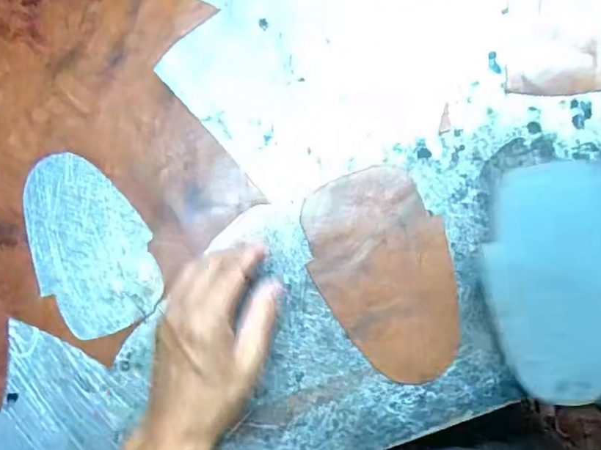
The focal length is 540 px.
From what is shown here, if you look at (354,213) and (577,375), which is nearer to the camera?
(577,375)

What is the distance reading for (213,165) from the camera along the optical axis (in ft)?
1.442

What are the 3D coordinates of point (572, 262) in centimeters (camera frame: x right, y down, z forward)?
(17.3, 2.4, 35.5)

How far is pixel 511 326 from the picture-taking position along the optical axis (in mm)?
365

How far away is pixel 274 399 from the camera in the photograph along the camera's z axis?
0.418 meters

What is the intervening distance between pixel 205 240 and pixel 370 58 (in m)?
0.201

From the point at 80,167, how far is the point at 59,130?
0.123 feet

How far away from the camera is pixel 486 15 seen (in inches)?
17.57

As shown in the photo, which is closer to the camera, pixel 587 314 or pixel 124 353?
pixel 587 314

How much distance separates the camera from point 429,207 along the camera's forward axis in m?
0.428

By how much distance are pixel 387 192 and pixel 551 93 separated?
0.150 meters

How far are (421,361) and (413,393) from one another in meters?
0.025

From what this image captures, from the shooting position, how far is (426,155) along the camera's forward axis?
1.426 ft

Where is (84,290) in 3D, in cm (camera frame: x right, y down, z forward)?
(-17.8, 5.4, 43.1)

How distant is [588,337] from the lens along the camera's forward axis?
0.355 metres

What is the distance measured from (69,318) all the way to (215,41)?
0.262 meters

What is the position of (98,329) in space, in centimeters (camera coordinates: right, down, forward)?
(-16.5, 8.5, 42.7)

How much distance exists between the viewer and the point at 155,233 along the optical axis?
17.21 inches

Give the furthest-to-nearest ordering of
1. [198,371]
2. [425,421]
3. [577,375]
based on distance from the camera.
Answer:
1. [425,421]
2. [577,375]
3. [198,371]

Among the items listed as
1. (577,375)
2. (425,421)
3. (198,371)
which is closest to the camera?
(198,371)

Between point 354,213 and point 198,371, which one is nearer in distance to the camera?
point 198,371

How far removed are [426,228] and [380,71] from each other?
13.3cm

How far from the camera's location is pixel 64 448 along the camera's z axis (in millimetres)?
414
